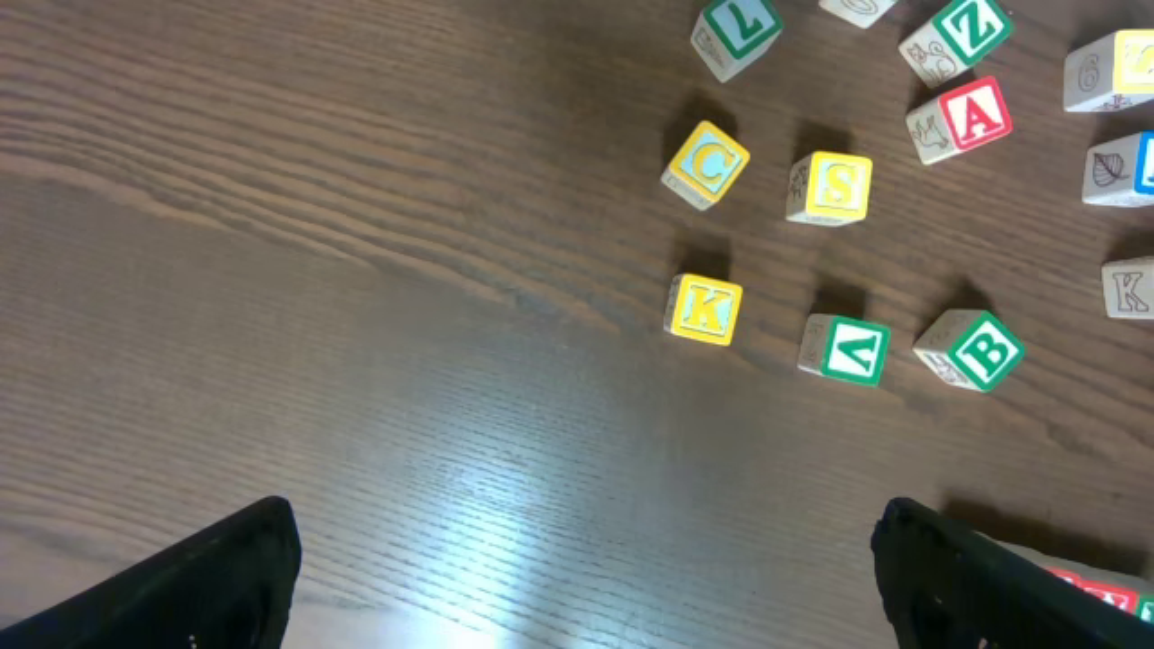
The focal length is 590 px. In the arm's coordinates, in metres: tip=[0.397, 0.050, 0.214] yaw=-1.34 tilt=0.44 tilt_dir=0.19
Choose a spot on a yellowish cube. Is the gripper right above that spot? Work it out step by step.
Yellowish cube: pixel (707, 164)
Spot straight below the gripper: (571, 380)
Error right in the image ≈ 0.065 m
Error up in the image ≈ 0.109 m
Image right, in the arm's axes = (cos(yaw), sin(yaw)) = (cos(-1.34), sin(-1.34)) = (0.229, -0.973)
Image up, in the arm's axes = (-sin(yaw), cos(yaw)) = (0.973, 0.229)
Move = error right * image right + error up * image up = 0.065 * (0.229, -0.973) + 0.109 * (0.973, 0.229) = (0.121, -0.038) m
Target = tip + move = (0.397, 0.050) + (0.121, -0.038) = (0.518, 0.012) m
Length of the move = sqrt(0.121^2 + (-0.038)^2) = 0.127 m
Lined up (within 0.02 m)? 0.127 >= 0.02, so no
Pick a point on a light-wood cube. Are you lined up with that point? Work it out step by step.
Light-wood cube: pixel (826, 199)
Spot straight below the gripper: (571, 380)
Error right in the image ≈ 0.123 m
Error up in the image ≈ 0.093 m
Image right, in the arm's axes = (cos(yaw), sin(yaw)) = (cos(-1.34), sin(-1.34)) = (0.229, -0.973)
Image up, in the arm's axes = (-sin(yaw), cos(yaw)) = (0.973, 0.229)
Move = error right * image right + error up * image up = 0.123 * (0.229, -0.973) + 0.093 * (0.973, 0.229) = (0.119, -0.098) m
Target = tip + move = (0.397, 0.050) + (0.119, -0.098) = (0.516, -0.048) m
Length of the move = sqrt(0.119^2 + (-0.098)^2) = 0.154 m
Lined up (within 0.02 m)? 0.154 >= 0.02, so no
